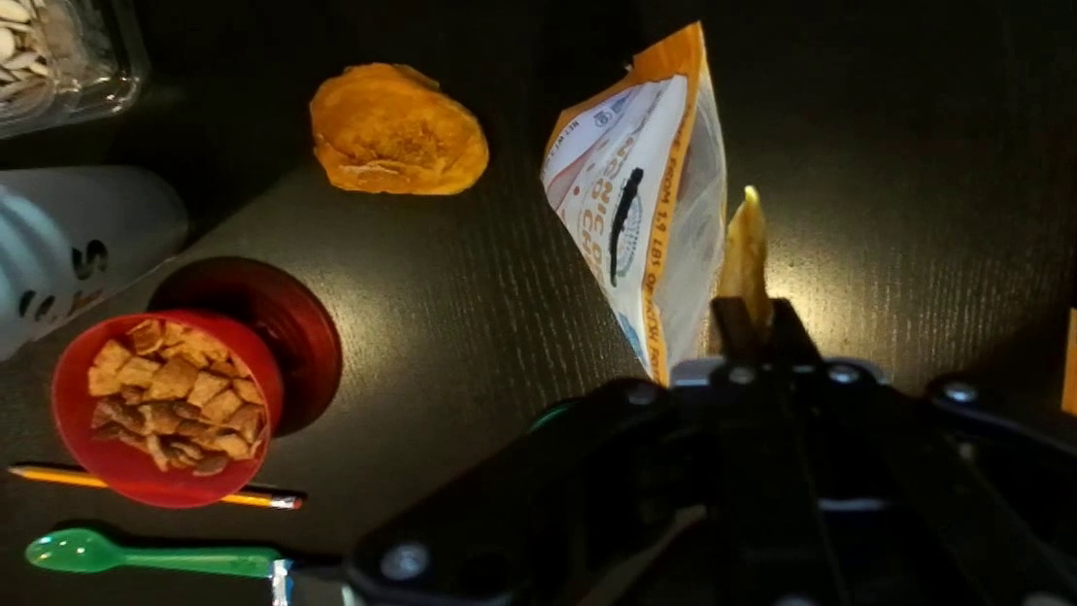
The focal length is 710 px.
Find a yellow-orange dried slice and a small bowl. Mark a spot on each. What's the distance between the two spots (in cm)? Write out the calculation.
Yellow-orange dried slice: pixel (399, 136), depth ≈ 40.3 cm
Small bowl: pixel (118, 463), depth ≈ 42.6 cm
Difference in the image plane ≈ 25.9 cm
Depth difference = 42.6 - 40.3 = 2.3 cm
Distance = √(difference in the image plane² + depth difference²) = √(25.9² + 2.3²) = 26.0 cm
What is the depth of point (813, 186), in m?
0.411
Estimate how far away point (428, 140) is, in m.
0.403
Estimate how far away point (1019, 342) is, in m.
0.434
